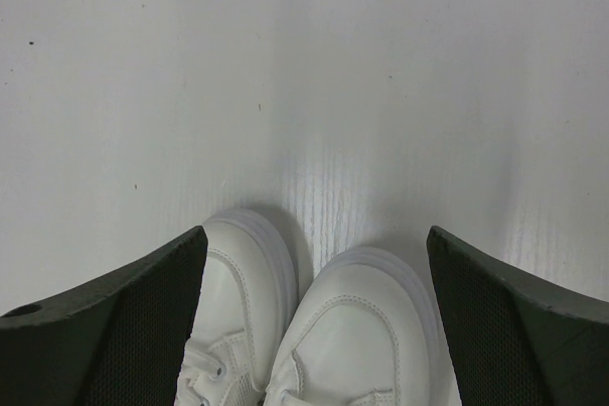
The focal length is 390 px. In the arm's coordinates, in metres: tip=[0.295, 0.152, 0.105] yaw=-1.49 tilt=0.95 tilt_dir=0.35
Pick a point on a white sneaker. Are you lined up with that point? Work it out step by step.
White sneaker: pixel (356, 356)
Going straight down, the gripper lands at: (371, 221)
Error right in the picture ≈ 0.002 m
Error up in the picture ≈ -0.063 m
Picture right, in the arm's axes = (cos(yaw), sin(yaw)) = (cos(-1.49), sin(-1.49)) = (0.081, -0.997)
Picture up, in the arm's axes = (-sin(yaw), cos(yaw)) = (0.997, 0.081)
Move = error right · picture right + error up · picture up = 0.002 · (0.081, -0.997) + (-0.063) · (0.997, 0.081) = (-0.063, -0.007) m
Target = tip + move = (0.295, 0.152) + (-0.063, -0.007) = (0.232, 0.145) m
Length of the move = √((-0.063)² + (-0.007)²) = 0.063 m
Lined up (within 0.02 m)? 0.063 ≥ 0.02, so no
